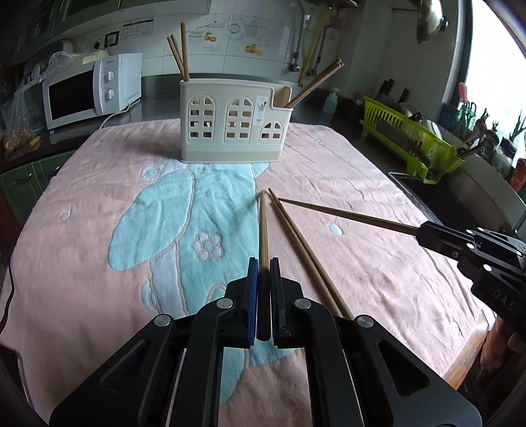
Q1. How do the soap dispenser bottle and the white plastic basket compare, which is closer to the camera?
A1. Should be the white plastic basket.

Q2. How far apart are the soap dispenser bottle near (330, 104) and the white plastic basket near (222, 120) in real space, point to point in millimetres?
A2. Close to 928 mm.

